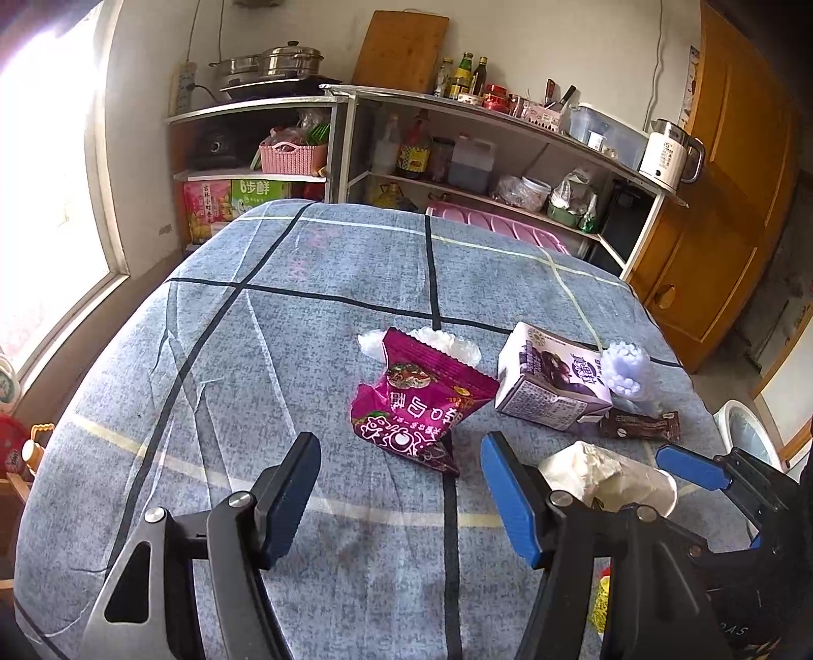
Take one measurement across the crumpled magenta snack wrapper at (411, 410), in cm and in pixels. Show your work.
Actual size ≈ 5.5 cm
Edge pixels: (392, 453), (439, 350)
Size in pixels = √((439 − 392)² + (453 − 350)²) = 113 px
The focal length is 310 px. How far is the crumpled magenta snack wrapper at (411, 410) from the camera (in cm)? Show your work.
Depth = focal length × actual size ÷ size in pixels = 310 × 5.5 ÷ 113 = 15.1 cm
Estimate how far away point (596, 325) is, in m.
0.287
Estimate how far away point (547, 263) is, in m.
0.362
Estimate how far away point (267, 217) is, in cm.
33.7
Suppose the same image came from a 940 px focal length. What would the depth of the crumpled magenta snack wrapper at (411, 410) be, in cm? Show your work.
Depth = focal length × actual size ÷ size in pixels = 940 × 5.5 ÷ 113 = 45.8 cm
